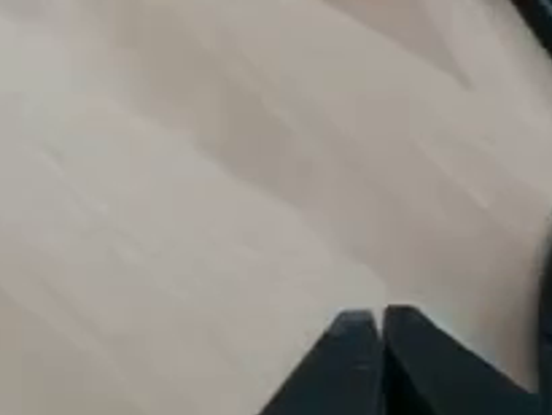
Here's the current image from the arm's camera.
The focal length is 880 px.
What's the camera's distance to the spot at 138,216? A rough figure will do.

0.22 m

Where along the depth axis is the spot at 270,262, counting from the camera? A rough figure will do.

0.22 m

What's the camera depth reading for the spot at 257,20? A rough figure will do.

0.27 m

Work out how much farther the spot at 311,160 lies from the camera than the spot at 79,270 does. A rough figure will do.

0.04 m

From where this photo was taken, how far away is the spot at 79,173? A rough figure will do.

0.22 m

